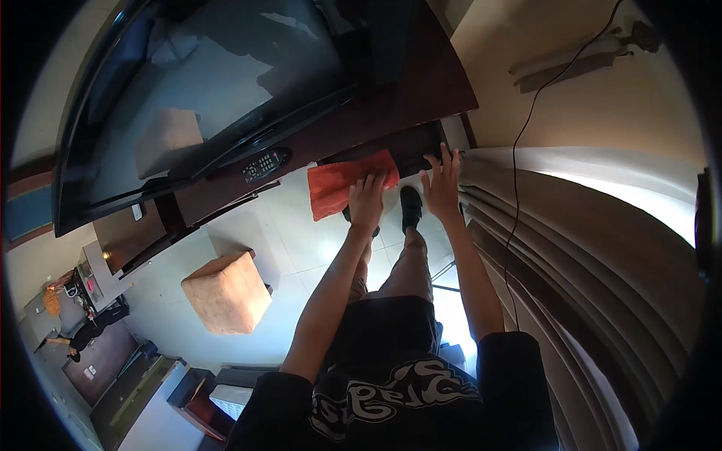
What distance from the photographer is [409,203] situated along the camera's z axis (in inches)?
48.26

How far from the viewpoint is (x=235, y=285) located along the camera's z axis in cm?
113.3

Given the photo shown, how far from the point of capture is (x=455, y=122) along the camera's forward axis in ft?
3.470

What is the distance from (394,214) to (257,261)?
98.3 centimetres

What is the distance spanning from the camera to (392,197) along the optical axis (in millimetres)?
1239

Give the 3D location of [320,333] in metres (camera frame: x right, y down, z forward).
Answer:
(-0.066, 0.172, 0.343)

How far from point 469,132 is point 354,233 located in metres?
0.963

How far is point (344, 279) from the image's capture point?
1.412ft

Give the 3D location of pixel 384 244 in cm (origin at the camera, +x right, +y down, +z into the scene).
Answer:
(13.3, 10.1, 132.4)

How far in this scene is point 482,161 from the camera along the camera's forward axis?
0.919 meters

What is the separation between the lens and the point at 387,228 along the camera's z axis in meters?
1.285

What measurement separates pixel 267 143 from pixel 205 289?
99.9 cm

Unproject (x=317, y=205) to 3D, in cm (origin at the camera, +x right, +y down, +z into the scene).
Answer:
(-11.2, -5.5, 58.5)

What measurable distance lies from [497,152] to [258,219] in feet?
4.564

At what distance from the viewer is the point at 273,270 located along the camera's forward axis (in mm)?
1493

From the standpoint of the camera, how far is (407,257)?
75.2 cm

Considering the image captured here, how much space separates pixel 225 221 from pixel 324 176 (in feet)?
4.085
